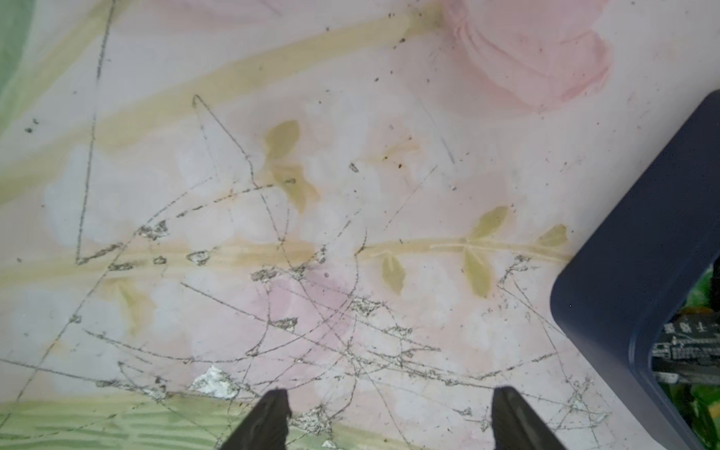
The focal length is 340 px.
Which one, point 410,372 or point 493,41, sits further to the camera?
point 410,372

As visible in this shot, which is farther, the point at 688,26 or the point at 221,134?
the point at 688,26

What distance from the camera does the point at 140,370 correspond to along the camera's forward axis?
0.163m

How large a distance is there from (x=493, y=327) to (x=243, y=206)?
150 mm

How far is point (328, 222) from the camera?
166 millimetres

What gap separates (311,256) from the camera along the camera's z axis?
0.168 m

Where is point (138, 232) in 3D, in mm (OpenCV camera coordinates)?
(-91, 3, 152)

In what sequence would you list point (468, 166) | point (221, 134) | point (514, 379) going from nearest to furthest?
point (221, 134) → point (468, 166) → point (514, 379)

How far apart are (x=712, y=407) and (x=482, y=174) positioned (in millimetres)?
199

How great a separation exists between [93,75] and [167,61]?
2.6 centimetres

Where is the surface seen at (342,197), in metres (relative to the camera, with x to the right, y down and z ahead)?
(-0.008, -0.013, 0.165)

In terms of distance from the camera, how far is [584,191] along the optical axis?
0.192m

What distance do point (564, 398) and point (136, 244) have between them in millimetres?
257

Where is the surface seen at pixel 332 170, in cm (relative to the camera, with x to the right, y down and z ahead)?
(-1.2, -2.4, 16.2)

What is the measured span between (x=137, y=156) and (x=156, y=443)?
12.2cm

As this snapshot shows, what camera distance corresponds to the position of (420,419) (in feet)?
0.651

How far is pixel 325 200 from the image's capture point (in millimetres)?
164

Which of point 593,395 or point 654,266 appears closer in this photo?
point 654,266

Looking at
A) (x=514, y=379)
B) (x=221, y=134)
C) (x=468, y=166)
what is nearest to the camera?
(x=221, y=134)

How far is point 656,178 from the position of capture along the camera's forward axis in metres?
0.189

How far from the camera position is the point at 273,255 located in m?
0.164

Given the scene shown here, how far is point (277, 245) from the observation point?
16.4cm

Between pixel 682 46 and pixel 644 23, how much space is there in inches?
1.31
